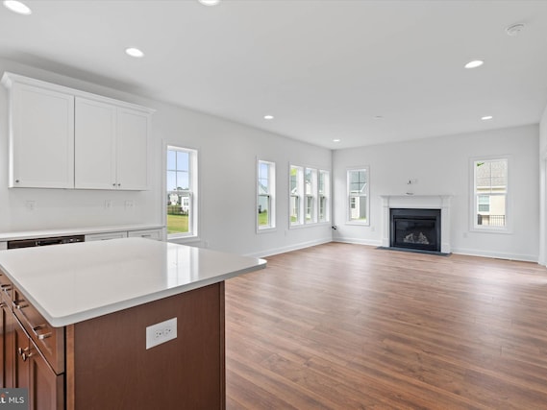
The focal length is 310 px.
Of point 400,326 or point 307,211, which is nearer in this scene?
point 400,326

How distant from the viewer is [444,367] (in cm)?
230

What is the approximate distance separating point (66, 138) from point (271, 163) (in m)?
4.17

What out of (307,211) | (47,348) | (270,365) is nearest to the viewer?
(47,348)

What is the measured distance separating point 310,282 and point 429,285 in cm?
170

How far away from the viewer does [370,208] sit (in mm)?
8329

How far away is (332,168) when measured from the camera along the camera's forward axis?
903cm

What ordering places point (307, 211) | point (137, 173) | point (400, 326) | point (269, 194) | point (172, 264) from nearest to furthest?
point (172, 264), point (400, 326), point (137, 173), point (269, 194), point (307, 211)

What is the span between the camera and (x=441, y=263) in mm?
6002

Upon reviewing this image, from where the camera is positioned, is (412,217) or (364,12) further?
(412,217)

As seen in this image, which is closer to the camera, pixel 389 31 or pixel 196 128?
pixel 389 31

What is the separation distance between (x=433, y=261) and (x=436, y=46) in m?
4.48

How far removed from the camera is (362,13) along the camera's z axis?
245 cm

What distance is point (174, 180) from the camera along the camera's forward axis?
16.1 feet

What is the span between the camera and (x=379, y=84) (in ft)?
12.9

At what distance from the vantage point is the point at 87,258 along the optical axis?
5.78 feet

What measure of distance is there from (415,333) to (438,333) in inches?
8.3

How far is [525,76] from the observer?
12.2ft

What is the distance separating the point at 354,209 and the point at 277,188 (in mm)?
2894

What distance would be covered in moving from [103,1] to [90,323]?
94.0 inches

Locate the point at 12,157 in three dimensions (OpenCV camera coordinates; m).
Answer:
(-2.62, -0.47, 3.03)

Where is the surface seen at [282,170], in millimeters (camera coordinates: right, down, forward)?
(197, -803, 7105)

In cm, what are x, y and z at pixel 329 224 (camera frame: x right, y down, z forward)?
(162, 56, 894)
